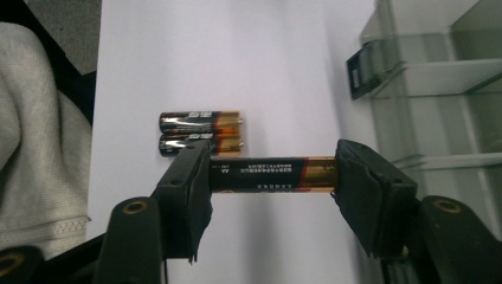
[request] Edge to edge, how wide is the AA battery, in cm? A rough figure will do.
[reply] 1
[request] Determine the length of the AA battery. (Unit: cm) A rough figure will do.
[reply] 4
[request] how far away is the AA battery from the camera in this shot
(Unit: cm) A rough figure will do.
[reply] 8
